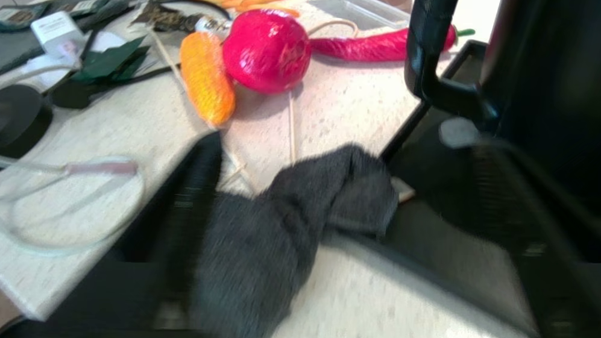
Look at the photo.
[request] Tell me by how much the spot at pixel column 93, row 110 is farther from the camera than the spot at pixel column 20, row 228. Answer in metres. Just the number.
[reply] 0.092
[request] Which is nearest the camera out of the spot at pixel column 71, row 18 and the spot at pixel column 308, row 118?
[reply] spot at pixel column 308, row 118
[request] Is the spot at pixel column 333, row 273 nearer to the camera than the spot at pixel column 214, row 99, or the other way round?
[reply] spot at pixel column 333, row 273
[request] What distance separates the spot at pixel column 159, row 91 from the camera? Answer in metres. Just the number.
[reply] 0.423
